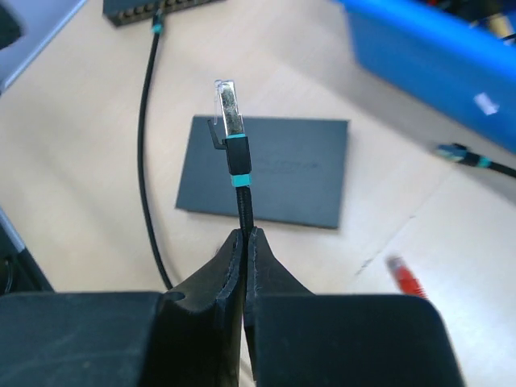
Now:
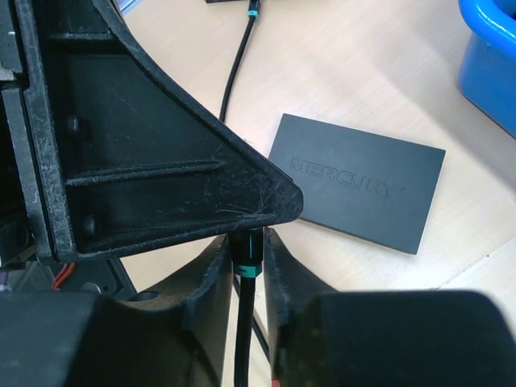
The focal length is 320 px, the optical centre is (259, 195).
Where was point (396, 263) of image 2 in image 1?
[327, 241]
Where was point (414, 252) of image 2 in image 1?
[335, 227]
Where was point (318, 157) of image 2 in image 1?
hidden
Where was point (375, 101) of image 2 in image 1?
[282, 89]
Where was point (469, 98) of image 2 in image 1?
[366, 69]
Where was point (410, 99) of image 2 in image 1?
[315, 81]
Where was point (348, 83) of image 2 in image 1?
[255, 77]
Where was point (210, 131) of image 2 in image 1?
moved
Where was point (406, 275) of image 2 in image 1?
[339, 251]
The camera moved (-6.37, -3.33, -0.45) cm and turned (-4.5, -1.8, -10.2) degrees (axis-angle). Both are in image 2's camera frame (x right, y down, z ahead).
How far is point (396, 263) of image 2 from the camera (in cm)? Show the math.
In image 1: (327, 241)
Lens distortion: small
Corrected for the turn = (327, 241) rotated by (4.5, 1.8, 10.2) degrees = (330, 228)
Disparity in x = 330 − 396 = -66 px
Pixels from centre = 330 − 259 = 71 px
Depth = (focal length × move right − pixels from centre × move ahead) / disparity = (320 × (-6.37) − 71 × (-0.45)) / (-66) = (-2038.4 − (-31.95)) / (-66) = -2006.45 / (-66) = 30.4 cm
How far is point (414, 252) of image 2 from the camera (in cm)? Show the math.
In image 1: (335, 227)
Lens distortion: small
Corrected for the turn = (335, 227) rotated by (4.5, 1.8, 10.2) degrees = (340, 216)
Disparity in x = 340 − 414 = -74 px
Pixels from centre = 340 − 259 = 81 px
Depth = (focal length × move right − pixels from centre × move ahead) / disparity = (320 × (-6.37) − 81 × (-0.45)) / (-74) = (-2038.4 − (-36.45)) / (-74) = -2001.95 / (-74) = 27.1 cm
